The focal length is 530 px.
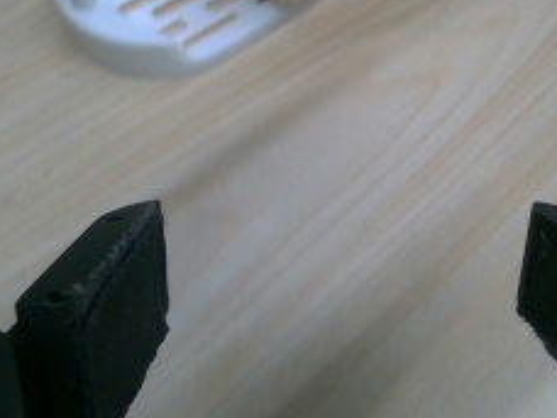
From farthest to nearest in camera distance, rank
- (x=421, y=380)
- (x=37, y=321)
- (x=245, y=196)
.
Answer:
(x=245, y=196)
(x=421, y=380)
(x=37, y=321)

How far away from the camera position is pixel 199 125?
0.165 meters

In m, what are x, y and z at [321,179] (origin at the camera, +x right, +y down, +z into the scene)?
(0.013, -0.009, 0.157)

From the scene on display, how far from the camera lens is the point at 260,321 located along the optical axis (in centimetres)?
13.9

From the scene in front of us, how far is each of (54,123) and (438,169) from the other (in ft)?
0.388

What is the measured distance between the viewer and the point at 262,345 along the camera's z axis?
5.37 inches

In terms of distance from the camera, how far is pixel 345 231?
0.150m

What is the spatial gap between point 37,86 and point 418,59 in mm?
125

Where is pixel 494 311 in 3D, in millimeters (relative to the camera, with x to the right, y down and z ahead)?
(58, 27, 140)

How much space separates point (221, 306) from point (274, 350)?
0.060 feet

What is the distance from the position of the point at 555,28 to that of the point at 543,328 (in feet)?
0.445

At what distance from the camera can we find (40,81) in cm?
17.2

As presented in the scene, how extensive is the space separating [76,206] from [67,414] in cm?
9.4

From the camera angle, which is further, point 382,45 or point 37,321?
point 382,45

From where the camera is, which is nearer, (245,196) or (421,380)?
(421,380)

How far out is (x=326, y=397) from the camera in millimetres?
131

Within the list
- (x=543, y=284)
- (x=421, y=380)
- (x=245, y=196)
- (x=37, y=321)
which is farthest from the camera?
(x=245, y=196)

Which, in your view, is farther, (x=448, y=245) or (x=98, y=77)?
(x=98, y=77)

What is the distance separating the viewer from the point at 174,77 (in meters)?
0.173

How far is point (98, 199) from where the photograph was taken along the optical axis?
0.507 ft

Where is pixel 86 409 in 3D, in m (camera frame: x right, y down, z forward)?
(-0.024, 0.025, 0.068)

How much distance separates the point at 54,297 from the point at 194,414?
0.073 meters

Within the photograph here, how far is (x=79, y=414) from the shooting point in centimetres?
6.8
